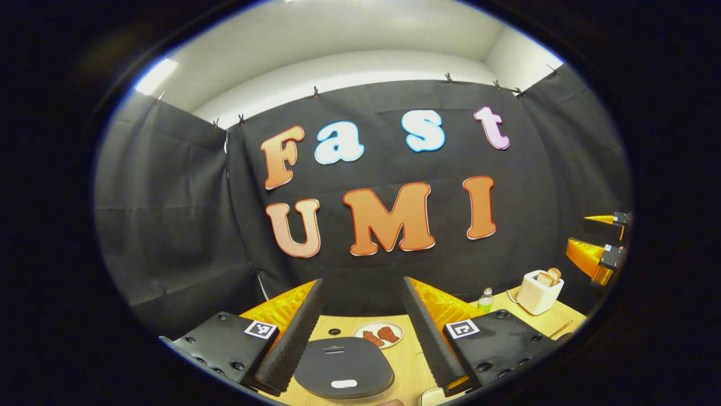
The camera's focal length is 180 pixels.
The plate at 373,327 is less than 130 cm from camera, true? Yes
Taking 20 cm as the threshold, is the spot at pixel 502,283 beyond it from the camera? Yes
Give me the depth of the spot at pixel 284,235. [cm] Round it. About 87 cm
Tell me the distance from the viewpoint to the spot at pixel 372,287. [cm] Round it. About 75 cm
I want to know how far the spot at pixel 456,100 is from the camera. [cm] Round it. About 69 cm
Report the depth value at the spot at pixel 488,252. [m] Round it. About 0.66 m
